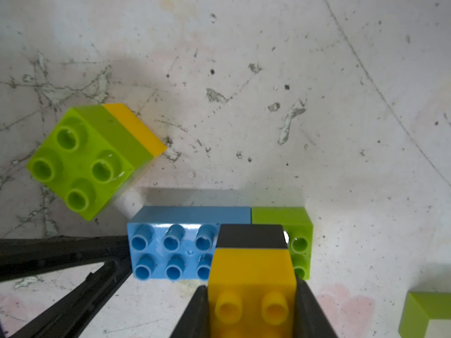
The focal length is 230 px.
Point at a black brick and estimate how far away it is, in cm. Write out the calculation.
Pixel: (250, 236)
Edge pixels: (218, 236), (285, 237)
Size in the image = sqrt((285 - 218)^2 + (237 - 236)^2) = 67 px
True size: about 3.0 cm
Depth = focal length * true size / size in the image = 230 * 3.0 / 67 = 10.3 cm
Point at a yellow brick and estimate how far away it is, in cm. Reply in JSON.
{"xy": [253, 273], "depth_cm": 8.6}
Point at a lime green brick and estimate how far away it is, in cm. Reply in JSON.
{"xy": [299, 233], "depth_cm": 12.0}
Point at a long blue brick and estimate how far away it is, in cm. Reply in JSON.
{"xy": [177, 244], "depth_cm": 12.1}
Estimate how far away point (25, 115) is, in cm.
12.5
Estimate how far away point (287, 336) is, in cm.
8.4
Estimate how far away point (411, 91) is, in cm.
12.1
